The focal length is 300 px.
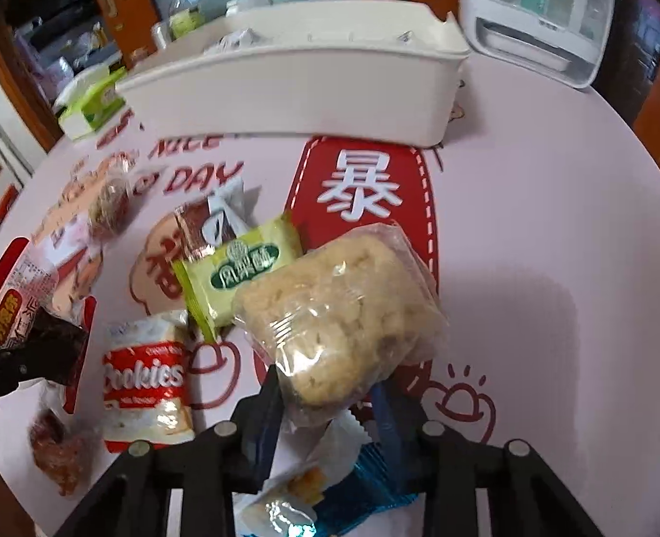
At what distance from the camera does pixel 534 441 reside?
0.340 ft

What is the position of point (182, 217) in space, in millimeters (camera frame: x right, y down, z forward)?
(-95, -35, 172)

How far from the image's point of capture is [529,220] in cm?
17.1

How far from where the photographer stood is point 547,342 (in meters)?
0.129

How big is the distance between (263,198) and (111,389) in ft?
0.510

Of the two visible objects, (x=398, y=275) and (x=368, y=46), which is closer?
(x=398, y=275)

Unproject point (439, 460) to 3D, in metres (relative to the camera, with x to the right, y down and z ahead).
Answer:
(0.028, 0.048, 0.060)

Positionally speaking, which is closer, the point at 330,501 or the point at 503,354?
the point at 330,501

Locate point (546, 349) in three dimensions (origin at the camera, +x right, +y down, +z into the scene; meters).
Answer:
(0.121, 0.042, 0.127)

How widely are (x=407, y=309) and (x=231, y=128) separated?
0.222 meters

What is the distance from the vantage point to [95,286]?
17.7 cm

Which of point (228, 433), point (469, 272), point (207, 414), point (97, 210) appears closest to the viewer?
point (228, 433)

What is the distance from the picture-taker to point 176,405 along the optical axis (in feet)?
0.388

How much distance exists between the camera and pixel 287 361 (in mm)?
104

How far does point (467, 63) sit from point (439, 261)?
36.7cm

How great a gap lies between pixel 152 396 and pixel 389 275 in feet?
0.421

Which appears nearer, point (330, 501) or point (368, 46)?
point (330, 501)

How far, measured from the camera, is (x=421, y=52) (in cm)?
13.4

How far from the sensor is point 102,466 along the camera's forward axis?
10.8 cm

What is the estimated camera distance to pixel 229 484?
0.059 m

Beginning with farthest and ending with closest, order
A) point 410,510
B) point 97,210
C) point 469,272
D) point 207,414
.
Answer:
point 97,210 → point 469,272 → point 207,414 → point 410,510

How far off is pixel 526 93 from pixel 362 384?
0.417m

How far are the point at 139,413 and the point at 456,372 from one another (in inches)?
6.45
